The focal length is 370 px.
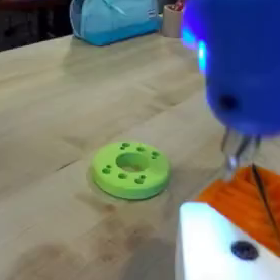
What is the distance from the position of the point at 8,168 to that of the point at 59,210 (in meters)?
0.09

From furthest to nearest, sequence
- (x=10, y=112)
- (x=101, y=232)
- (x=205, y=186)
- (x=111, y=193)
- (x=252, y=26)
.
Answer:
(x=10, y=112) → (x=205, y=186) → (x=111, y=193) → (x=101, y=232) → (x=252, y=26)

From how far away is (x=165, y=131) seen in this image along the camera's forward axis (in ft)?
1.75

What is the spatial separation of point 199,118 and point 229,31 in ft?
1.62

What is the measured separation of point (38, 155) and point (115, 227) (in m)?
0.15

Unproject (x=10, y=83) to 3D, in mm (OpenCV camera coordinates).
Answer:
(-203, -89, 601)

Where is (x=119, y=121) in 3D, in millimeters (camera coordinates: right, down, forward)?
(-29, -26, 543)

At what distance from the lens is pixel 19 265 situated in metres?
0.33

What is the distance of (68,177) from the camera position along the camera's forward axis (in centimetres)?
42.9

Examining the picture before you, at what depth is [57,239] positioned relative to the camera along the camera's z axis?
1.164ft

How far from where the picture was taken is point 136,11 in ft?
2.74

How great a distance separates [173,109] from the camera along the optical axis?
1.939 ft

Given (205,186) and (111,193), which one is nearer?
(111,193)

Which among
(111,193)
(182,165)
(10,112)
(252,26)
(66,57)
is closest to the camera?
(252,26)

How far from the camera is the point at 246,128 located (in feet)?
0.34

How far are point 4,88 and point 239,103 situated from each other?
1.788 feet

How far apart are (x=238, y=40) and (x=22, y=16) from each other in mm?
3414

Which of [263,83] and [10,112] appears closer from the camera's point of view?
[263,83]

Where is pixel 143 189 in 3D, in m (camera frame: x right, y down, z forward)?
(0.004, 0.054, 0.399)

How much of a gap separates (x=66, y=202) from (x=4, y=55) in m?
0.39

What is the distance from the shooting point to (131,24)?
830 mm

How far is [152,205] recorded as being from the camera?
0.41m
